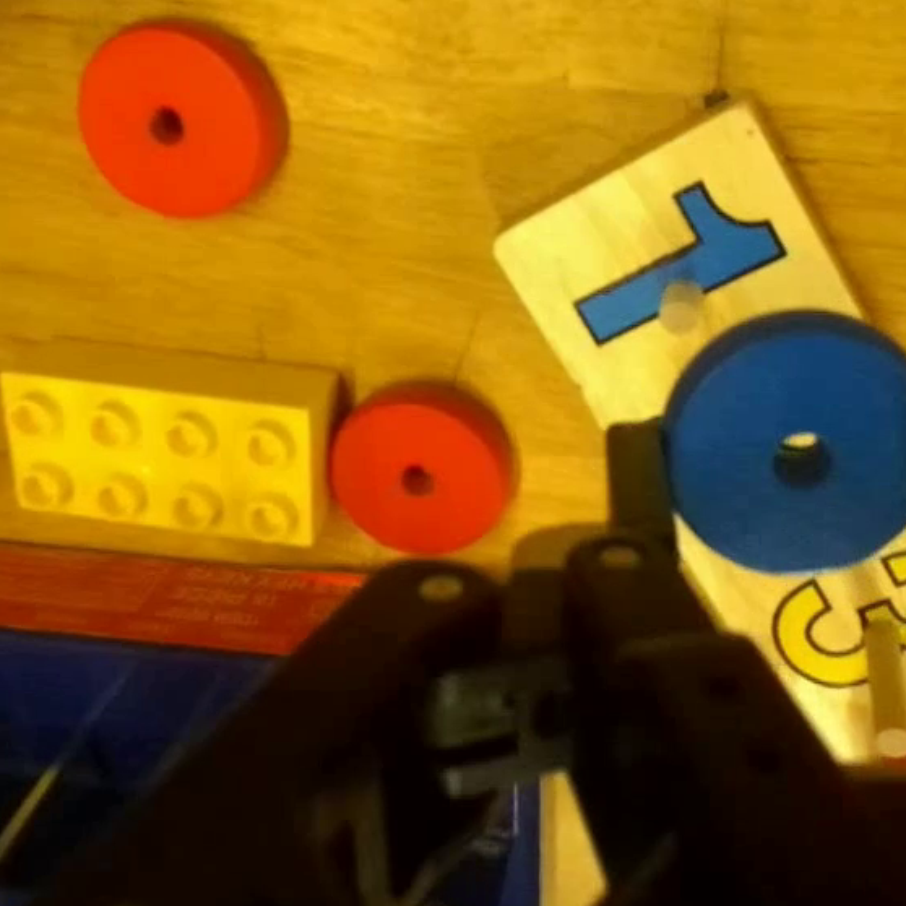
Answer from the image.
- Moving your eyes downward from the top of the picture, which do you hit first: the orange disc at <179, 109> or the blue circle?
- The orange disc.
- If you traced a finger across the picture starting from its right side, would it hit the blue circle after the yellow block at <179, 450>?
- No.
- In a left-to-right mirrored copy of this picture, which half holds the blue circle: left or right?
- Left.
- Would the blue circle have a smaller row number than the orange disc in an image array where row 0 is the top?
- No.
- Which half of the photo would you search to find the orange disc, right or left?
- Left.
